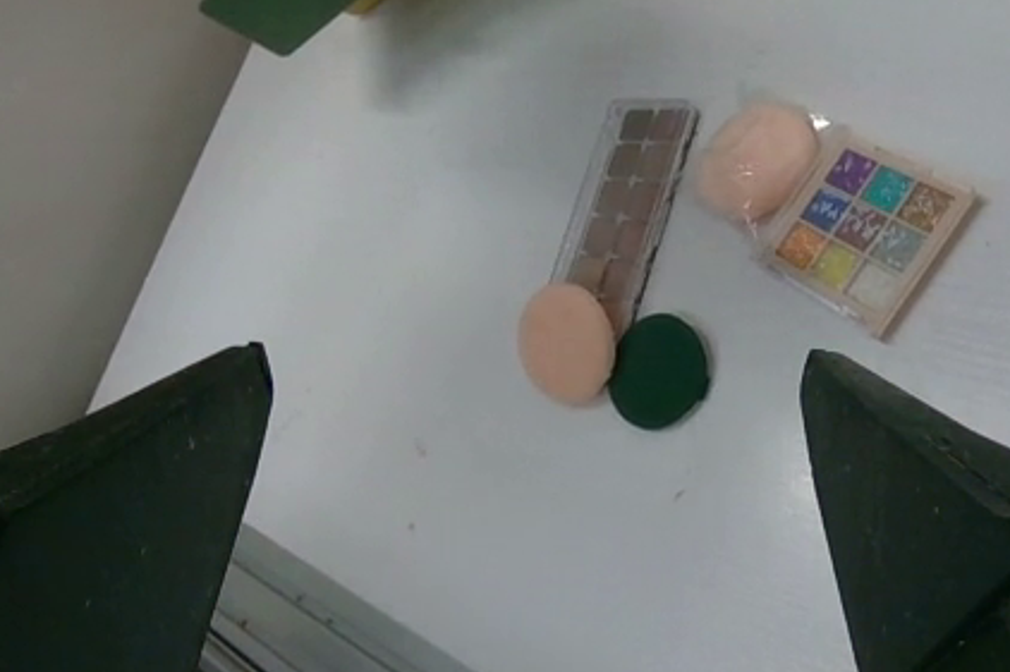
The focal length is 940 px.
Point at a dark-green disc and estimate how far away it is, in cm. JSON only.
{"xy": [659, 379], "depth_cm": 42.0}
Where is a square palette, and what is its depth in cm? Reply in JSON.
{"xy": [862, 233], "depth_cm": 39.0}
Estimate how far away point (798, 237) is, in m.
0.407
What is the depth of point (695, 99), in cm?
47.9
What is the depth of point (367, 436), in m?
0.536
